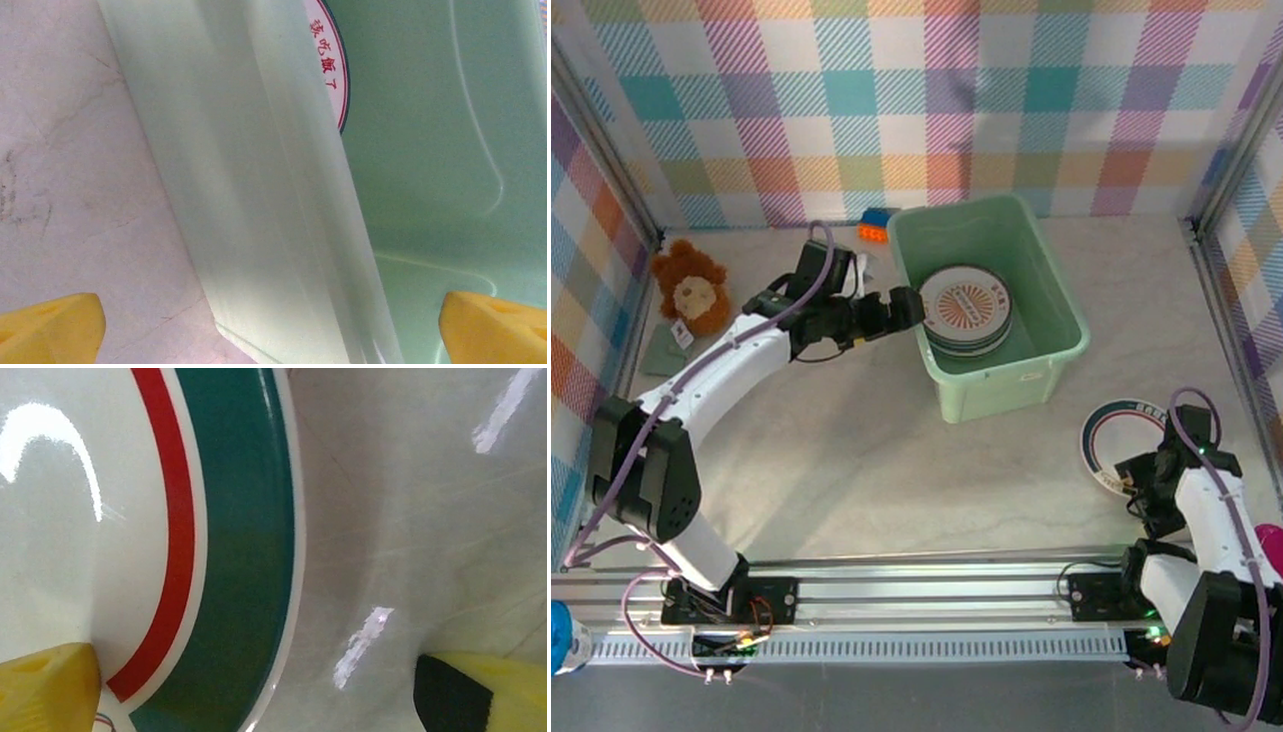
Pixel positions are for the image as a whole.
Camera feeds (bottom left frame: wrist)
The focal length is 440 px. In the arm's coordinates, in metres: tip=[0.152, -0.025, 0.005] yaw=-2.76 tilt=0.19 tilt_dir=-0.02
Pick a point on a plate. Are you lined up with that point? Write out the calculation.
Plate: at (227, 507)
Going straight down, the gripper lands at: (262, 664)
Offset right in the image ≈ -0.004 m
Offset up in the image ≈ 0.039 m
Image right, in the arm's axes = (cos(yaw), sin(yaw)) = (cos(-2.76), sin(-2.76)) = (-0.928, -0.372)
Image up, in the arm's axes = (-sin(yaw), cos(yaw)) = (0.372, -0.928)
Move = offset right × image right + offset up × image up = -0.004 × (-0.928, -0.372) + 0.039 × (0.372, -0.928) = (0.018, -0.035) m
Target = tip + move = (0.152, -0.025) + (0.018, -0.035) = (0.170, -0.060) m
Distance to move = √(0.018² + (-0.035)²) = 0.039 m
Lined up (within 0.02 m)? 0.039 ≥ 0.02, so no
